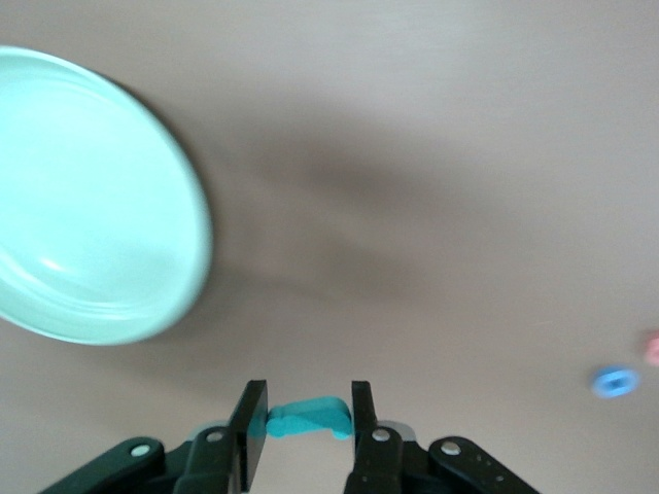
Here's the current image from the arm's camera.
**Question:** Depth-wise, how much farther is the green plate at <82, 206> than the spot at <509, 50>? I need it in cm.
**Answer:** 5.0

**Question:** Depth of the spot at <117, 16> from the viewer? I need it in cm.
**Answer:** 23.3

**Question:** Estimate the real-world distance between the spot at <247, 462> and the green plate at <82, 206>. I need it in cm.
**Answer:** 23.3

